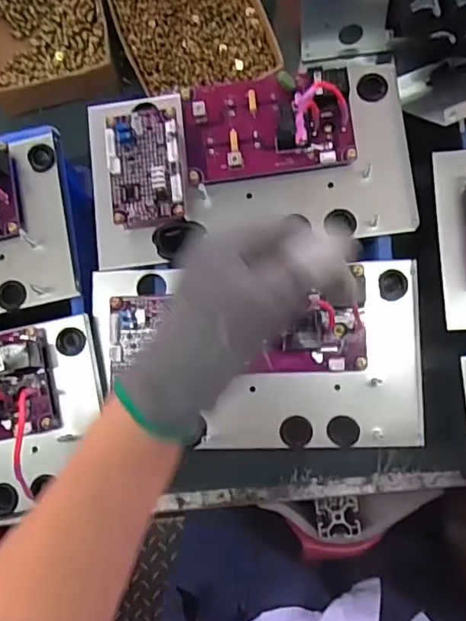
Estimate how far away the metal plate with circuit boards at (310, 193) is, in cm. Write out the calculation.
Edge pixels: (93, 185), (406, 145)
Actual size ≈ 25.7 cm
Size in the image = √((406 - 93)² + (185 - 145)²) = 316 px
Focal length ≈ 550 px
Distance = focal length · actual size / size in the image = 550 · 25.7 / 316 = 44.7 cm
